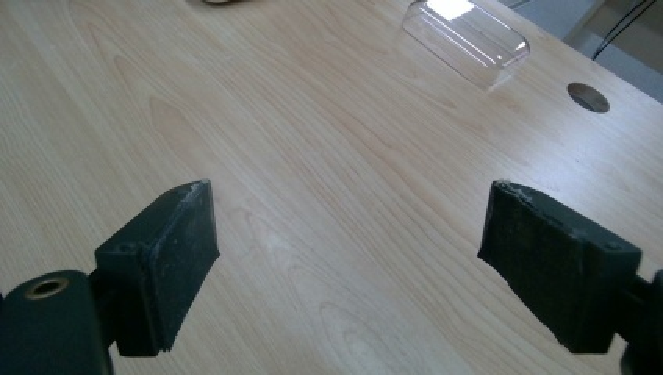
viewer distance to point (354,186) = 10.0 inches
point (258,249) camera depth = 8.4 inches
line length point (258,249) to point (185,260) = 5.4 inches
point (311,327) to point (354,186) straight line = 4.1 inches
